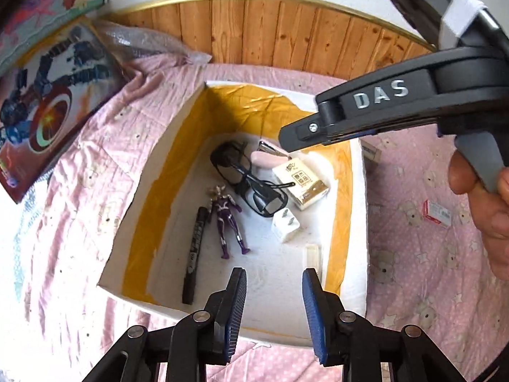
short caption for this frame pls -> Open box of small items on pink fabric
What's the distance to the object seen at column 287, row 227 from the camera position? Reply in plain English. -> About 28.7 cm from the camera.
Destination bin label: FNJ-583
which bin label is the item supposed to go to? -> FNJ-583
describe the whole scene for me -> A black gripper is positioned over an open white box lined with yellow tape, which holds a figurine, a marker, a coiled black cable and a few small items. The box sits on pink patterned fabric with a wood-slat panel behind it. A hand is visible at the right edge, next to a black part marked DAS.
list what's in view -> An open white box with yellow tape, a purple figurine, a black marker, a bundled black cable, small white and tan items, a small red-and-white box, pink patterned fabric, a wood panel, a hand, and black gripper parts.
